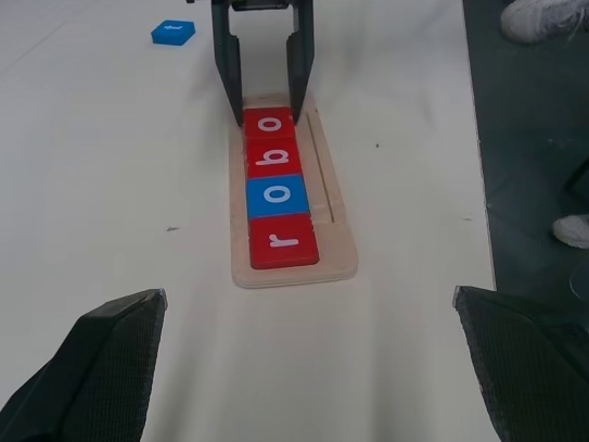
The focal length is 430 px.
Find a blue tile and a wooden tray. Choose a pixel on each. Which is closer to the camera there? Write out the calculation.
Blue tile: pixel (171, 30), depth ≈ 37.2 cm
Wooden tray: pixel (335, 206), depth ≈ 22.9 cm
Compare the depths: 22.9 < 37.2
Answer: wooden tray
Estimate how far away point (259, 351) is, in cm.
17.9
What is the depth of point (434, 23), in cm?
36.3
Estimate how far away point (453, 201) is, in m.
0.23
